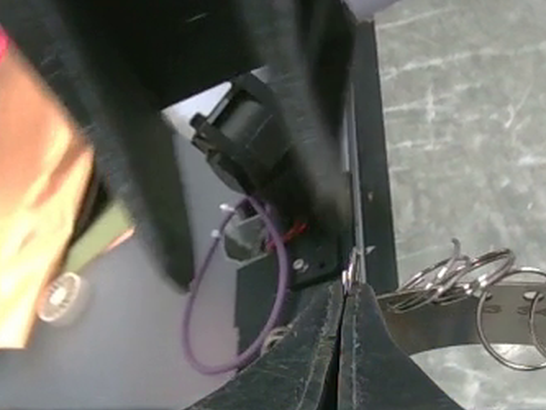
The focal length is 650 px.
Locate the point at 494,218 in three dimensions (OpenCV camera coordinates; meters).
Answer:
(0.175, 0.011, 0.494)

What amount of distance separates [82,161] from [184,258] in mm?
788

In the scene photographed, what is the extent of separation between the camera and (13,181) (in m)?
0.926

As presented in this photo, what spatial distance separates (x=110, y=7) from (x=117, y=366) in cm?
53.4

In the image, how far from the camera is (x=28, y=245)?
2.770 feet

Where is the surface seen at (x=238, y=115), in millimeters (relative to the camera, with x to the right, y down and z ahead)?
(-26, -72, 532)

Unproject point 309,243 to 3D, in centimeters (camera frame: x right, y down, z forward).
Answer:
(3.4, 3.5, 59.2)

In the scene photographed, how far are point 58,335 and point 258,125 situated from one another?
1.265 feet

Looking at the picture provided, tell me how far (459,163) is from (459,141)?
25 mm

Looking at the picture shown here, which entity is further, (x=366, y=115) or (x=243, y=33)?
(x=366, y=115)

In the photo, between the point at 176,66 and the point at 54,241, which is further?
the point at 54,241

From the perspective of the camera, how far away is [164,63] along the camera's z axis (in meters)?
0.207

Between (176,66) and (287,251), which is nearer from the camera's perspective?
(176,66)

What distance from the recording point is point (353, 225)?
0.583m

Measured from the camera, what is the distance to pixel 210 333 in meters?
0.611

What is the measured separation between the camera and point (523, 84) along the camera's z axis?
1.826ft

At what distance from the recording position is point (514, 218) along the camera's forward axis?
18.99 inches

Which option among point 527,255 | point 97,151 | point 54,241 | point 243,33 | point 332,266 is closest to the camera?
point 97,151

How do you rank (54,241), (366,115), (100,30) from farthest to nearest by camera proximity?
(54,241)
(366,115)
(100,30)

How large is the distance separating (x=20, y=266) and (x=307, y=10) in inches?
29.05

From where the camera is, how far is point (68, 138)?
3.041ft

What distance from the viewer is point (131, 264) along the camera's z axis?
0.755 m

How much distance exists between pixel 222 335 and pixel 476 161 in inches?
10.91
